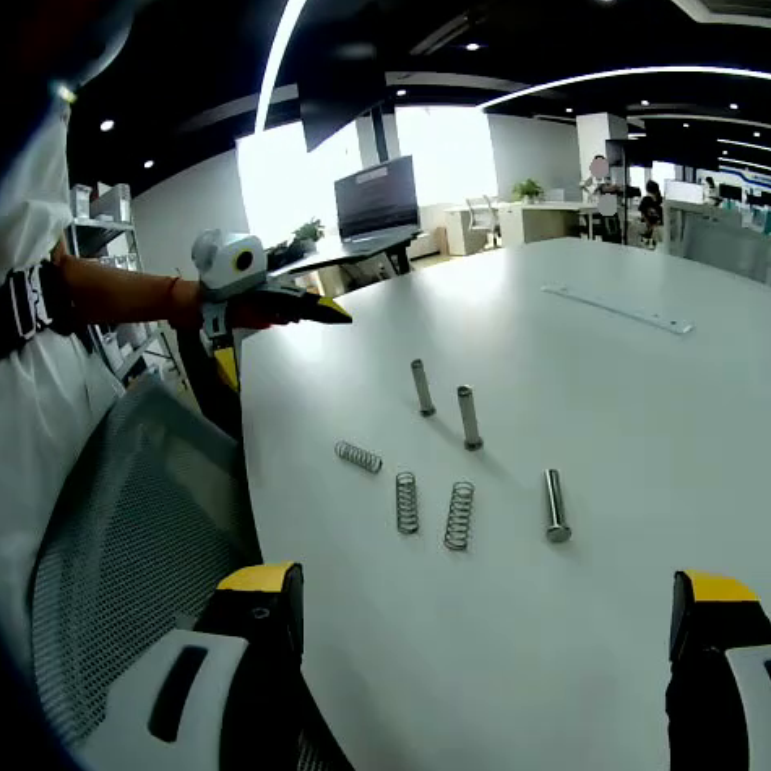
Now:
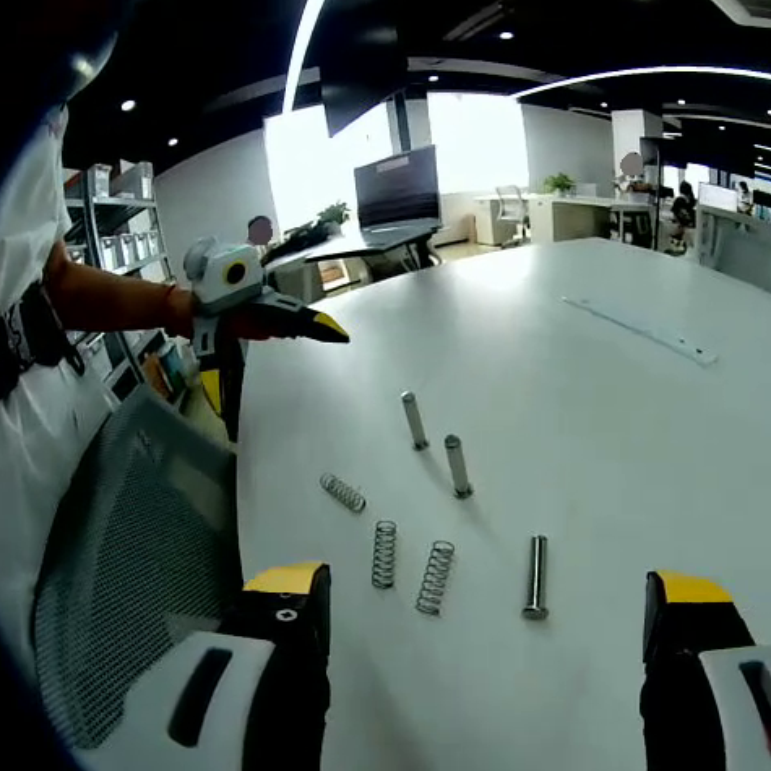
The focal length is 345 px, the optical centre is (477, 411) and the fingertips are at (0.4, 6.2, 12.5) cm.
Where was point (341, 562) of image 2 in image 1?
[359, 522]
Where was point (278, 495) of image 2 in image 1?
[291, 469]
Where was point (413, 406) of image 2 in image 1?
[420, 372]
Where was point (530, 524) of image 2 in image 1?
[541, 465]
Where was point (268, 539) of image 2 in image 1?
[284, 509]
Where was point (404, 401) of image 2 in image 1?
[413, 367]
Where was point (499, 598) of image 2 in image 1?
[521, 527]
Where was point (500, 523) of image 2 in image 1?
[514, 465]
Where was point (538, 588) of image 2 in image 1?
[557, 510]
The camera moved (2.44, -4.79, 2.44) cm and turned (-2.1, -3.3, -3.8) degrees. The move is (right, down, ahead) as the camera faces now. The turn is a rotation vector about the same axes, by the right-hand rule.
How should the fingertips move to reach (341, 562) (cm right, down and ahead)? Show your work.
Match in image 1: (359, 522)
Lens distortion: too large to triangulate
Depth by eye ≈ 22.9 cm
Right of the camera ≈ -10.3 cm
Down from the camera ≈ 11.4 cm
From the fingertips = (right, down, depth) − fingertips = (-10.3, 11.4, 22.9) − (0.4, 6.2, 12.5) = (-10.7, 5.2, 10.4) cm
Between the fingers? no
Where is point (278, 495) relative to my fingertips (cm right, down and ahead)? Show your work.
Match in image 1: (291, 469)
Lens distortion: too large to triangulate
Depth by eye ≈ 28.4 cm
Right of the camera ≈ -19.1 cm
Down from the camera ≈ 8.1 cm
From the fingertips = (right, down, depth) − fingertips = (-19.1, 8.1, 28.4) − (0.4, 6.2, 12.5) = (-19.5, 1.9, 15.9) cm
Between the fingers? no
